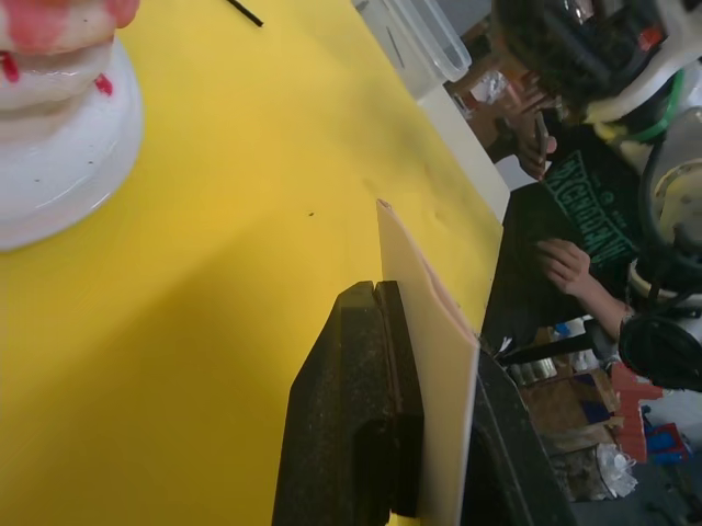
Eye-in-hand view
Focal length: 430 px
Which is further off, pixel (35, 236) or pixel (627, 37)? Pixel (627, 37).
Of pixel (394, 112) and pixel (361, 159), which has the smaller depth? Pixel (361, 159).
What distance separates pixel (32, 436) from the camera in centimeters? About 8.7cm.
How far back from the lens is pixel (22, 203) in centimeters? About 9.4cm.
